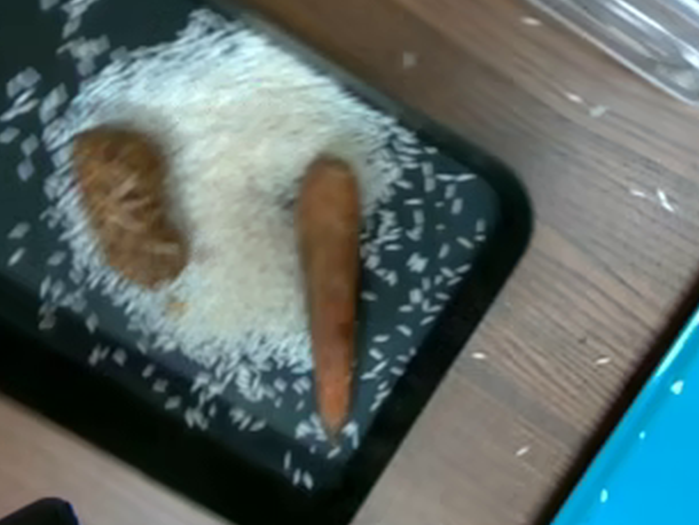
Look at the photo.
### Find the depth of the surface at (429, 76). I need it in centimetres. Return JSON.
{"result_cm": 31.1}

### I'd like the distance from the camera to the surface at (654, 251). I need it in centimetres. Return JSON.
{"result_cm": 31.3}

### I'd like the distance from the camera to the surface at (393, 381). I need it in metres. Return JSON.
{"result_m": 0.337}

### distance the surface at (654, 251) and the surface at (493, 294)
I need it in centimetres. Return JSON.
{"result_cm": 7.4}

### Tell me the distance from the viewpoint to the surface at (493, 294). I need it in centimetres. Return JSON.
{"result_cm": 31.3}

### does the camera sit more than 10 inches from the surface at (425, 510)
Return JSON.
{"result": true}

